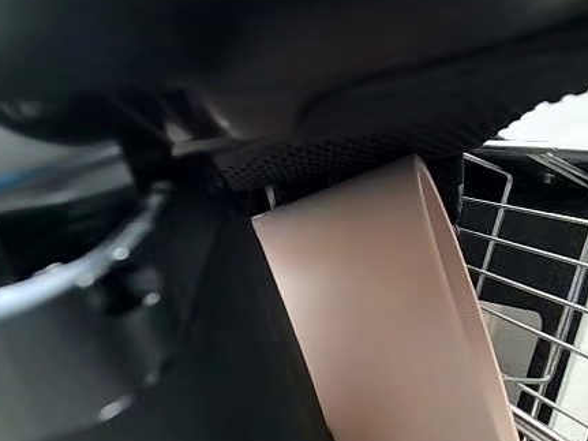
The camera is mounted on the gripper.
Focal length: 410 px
The spot at (59, 425) is at a depth of 2.2 inches.
The spot at (74, 174) is at a depth of 2.4 inches.
The spot at (530, 98) is at a depth of 3.0 inches.
